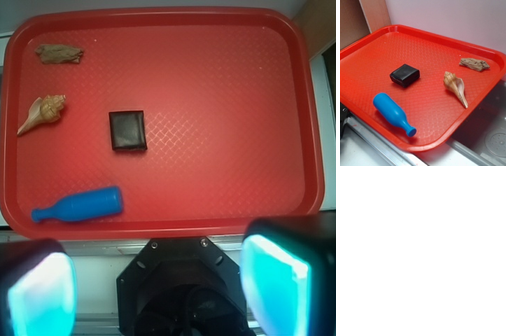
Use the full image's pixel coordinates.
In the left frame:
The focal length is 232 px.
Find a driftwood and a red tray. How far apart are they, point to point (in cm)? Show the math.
Driftwood: at (59, 53), depth ≈ 29.9 cm
Red tray: at (227, 83), depth ≈ 30.9 cm
Offset in the image plane ≈ 23.0 cm
Depth offset = 30.9 − 29.9 = 1.0 cm
Straight-line distance = √(offset in the image plane² + depth offset²) = √(23.0² + 1.0²) = 23.0 cm
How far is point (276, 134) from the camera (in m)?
0.304
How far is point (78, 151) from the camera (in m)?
0.300
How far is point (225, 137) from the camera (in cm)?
30.2
